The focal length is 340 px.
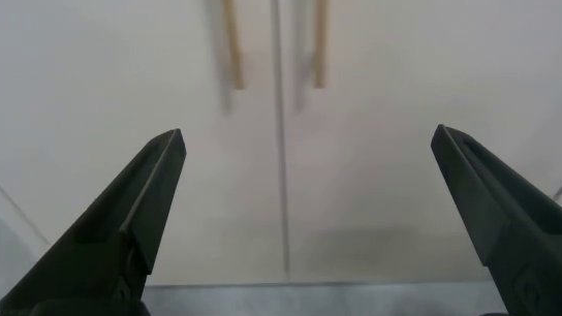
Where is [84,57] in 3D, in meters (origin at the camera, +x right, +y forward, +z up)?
(-0.191, 0.327, 0.098)

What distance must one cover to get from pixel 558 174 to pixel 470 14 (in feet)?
1.02

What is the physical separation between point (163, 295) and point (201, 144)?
0.52 meters

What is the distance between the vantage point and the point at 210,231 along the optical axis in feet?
1.78

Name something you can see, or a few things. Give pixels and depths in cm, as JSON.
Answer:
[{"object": "door handles", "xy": [229, 26], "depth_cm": 29.2}]

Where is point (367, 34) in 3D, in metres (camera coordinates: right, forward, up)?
(0.082, 0.320, 0.118)

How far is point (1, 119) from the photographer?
37.5 cm

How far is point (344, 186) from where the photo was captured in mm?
474

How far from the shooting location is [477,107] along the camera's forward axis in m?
0.38

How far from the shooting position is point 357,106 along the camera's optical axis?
378mm

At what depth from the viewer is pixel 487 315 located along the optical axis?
67.6cm

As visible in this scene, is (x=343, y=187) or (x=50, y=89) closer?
(x=50, y=89)

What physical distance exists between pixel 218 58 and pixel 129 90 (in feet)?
0.34

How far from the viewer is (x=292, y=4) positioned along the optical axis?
0.984ft

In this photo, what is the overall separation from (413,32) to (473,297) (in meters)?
0.67

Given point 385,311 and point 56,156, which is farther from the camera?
point 385,311

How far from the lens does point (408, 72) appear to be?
349mm

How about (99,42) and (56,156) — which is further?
(56,156)
